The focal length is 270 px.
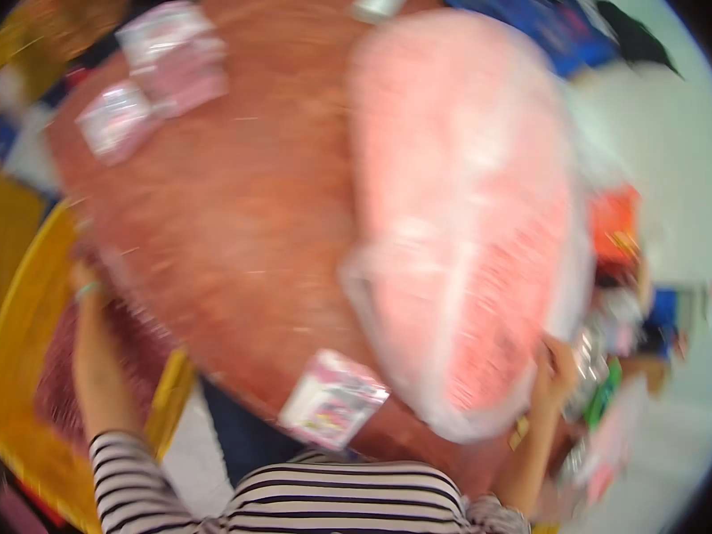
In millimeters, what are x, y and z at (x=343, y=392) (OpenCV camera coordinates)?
(-13, 142, 286)

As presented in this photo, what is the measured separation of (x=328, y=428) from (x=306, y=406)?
0.04 metres

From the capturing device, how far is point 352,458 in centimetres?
30.6

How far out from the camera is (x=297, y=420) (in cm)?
26.9

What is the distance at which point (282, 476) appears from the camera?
0.22 metres

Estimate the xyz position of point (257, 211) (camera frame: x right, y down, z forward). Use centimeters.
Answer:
(-10.4, -5.9, 27.2)

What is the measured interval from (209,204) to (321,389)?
0.774ft

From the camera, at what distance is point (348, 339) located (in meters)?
0.29

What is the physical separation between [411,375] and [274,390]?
15.5 cm

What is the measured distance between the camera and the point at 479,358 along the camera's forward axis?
1.129 feet

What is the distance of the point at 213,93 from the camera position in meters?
0.25

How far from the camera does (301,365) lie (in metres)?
0.29

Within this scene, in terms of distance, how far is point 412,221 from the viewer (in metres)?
0.24

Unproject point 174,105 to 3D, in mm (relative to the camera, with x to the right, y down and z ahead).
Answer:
(-214, -195, 229)

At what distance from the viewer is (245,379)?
10.57 inches
